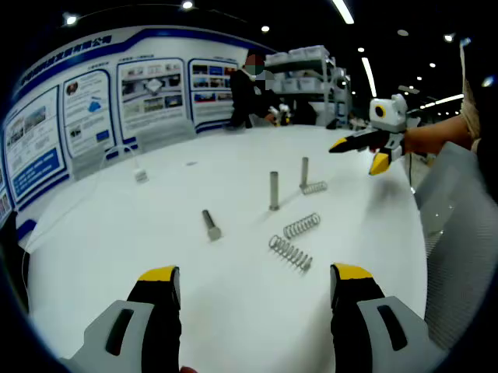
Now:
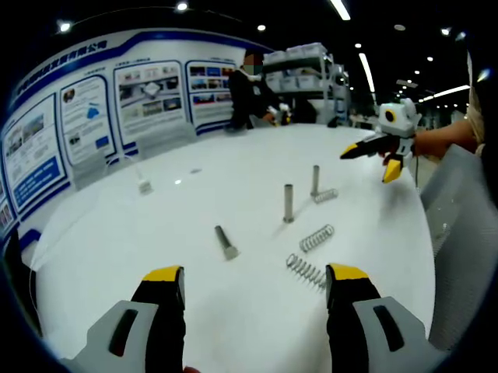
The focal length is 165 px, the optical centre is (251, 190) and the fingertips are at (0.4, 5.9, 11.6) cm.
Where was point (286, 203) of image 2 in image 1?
[272, 191]
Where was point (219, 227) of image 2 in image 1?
[206, 211]
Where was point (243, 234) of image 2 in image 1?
[229, 218]
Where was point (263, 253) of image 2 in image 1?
[247, 236]
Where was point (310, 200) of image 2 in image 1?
[298, 191]
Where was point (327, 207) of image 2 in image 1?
[315, 198]
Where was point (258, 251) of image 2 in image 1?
[242, 234]
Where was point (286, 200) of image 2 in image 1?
[272, 188]
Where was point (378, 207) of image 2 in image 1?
[367, 200]
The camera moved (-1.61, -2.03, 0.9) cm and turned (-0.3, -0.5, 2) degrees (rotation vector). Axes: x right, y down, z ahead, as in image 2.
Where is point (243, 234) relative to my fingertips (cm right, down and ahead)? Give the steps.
In image 1: (229, 218)
Lens distortion: small
Without the rotation = (229, 218) rotated by (0.3, 0.5, -2) degrees = (231, 218)
Parallax in y = 218 - 234 = -16 px
Pixels from centre = 218 - 190 = 28 px
Depth = (focal length * move down - pixels from centre * move ahead) / parallax = (165 * (-2.03) - 28 * 0.9) / (-16) = (-334.95 - 25.2) / (-16) = -360.15 / (-16) = 22.5 cm
Right of the camera ~ -1.2 cm
Down from the camera ~ 6.2 cm
Offset = (right, down, depth) - fingertips = (-1.2, 6.2, 22.5) - (0.4, 5.9, 11.6) = (-1.6, 0.3, 10.9) cm
Between the fingers? no
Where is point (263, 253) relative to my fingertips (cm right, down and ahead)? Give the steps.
In image 1: (247, 236)
Lens distortion: too large to triangulate
Estimated depth ~ 19.0 cm
Right of the camera ~ 1.4 cm
Down from the camera ~ 7.7 cm
Offset = (right, down, depth) - fingertips = (1.4, 7.7, 19.0) - (0.4, 5.9, 11.6) = (1.0, 1.8, 7.4) cm
Between the fingers? no
